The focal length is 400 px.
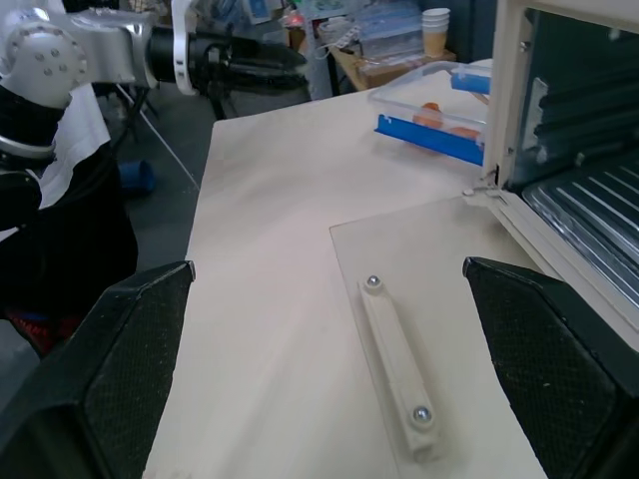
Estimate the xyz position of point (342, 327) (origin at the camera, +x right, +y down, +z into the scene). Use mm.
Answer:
(21, 67, 294)

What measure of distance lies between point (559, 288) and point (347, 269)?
0.267 m

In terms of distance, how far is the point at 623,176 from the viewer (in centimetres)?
31.6

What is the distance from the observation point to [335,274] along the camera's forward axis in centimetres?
33.9

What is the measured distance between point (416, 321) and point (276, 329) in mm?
106

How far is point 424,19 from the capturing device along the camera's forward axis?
0.945m

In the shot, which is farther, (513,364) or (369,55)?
(369,55)

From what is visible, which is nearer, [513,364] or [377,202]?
[513,364]

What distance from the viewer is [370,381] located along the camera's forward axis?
10.11 inches

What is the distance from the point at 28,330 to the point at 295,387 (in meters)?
0.771

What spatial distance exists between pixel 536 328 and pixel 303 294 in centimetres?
26.3

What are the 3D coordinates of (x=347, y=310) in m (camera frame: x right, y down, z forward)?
(0.026, 0.056, 0.305)

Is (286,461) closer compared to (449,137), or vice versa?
(286,461)

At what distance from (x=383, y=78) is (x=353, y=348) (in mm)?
864

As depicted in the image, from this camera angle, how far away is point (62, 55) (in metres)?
0.330

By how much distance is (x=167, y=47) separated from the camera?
36.4cm

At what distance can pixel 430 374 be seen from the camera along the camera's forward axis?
0.250 meters

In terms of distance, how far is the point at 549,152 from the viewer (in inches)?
12.89

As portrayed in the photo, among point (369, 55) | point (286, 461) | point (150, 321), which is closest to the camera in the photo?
point (150, 321)

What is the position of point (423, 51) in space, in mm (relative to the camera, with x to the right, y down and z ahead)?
(277, -471, 995)

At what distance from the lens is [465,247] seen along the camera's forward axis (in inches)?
13.12

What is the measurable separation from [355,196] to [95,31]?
0.935ft

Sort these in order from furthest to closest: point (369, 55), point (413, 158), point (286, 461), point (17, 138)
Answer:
point (369, 55)
point (413, 158)
point (17, 138)
point (286, 461)
